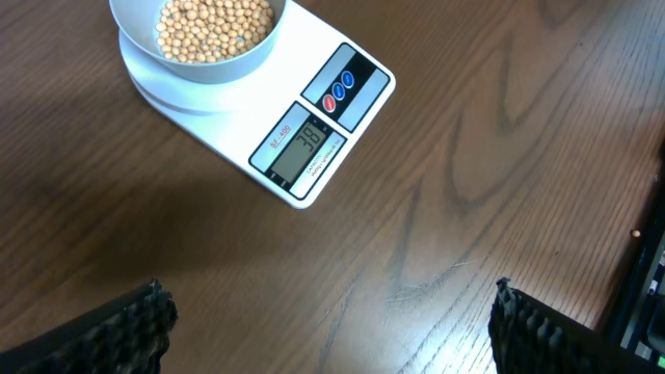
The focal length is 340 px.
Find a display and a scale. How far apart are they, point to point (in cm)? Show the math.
Display: at (310, 138), depth ~ 28.3 cm
Scale: at (283, 119), depth ~ 28.0 cm
Difference in the image plane ~ 2.7 cm
Depth difference = 28.3 - 28.0 = 0.3 cm
Total distance = sqrt(difference in the image plane**2 + depth difference**2) = sqrt(2.7**2 + 0.3**2) = 2.7 cm
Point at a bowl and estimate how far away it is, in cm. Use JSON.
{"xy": [232, 69], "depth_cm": 23.5}
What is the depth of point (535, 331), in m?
0.079
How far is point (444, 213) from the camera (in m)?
0.301
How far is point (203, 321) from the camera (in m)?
0.259
